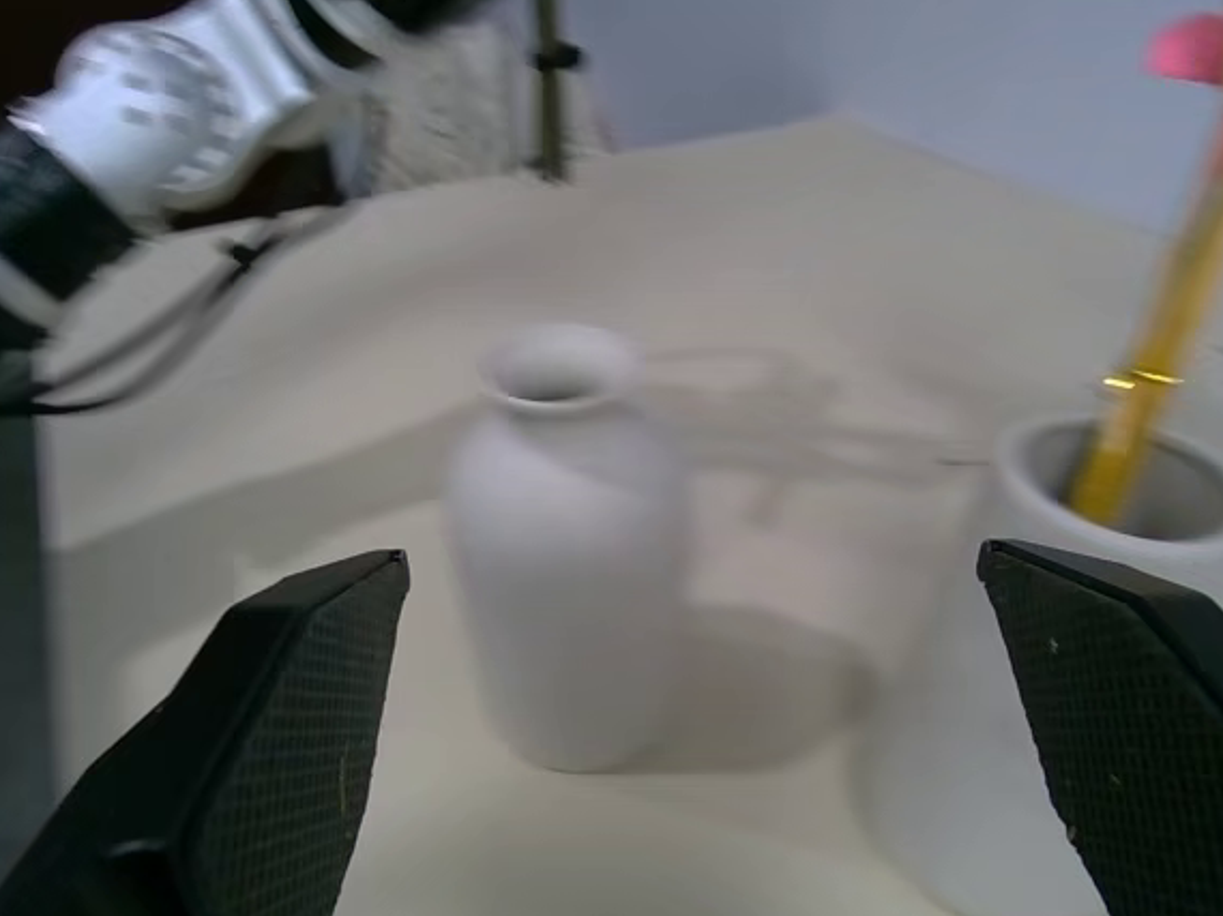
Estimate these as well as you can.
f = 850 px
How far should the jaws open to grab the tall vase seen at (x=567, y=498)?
0.068 meters
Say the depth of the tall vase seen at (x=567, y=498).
0.228 meters
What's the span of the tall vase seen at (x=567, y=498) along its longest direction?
0.144 meters
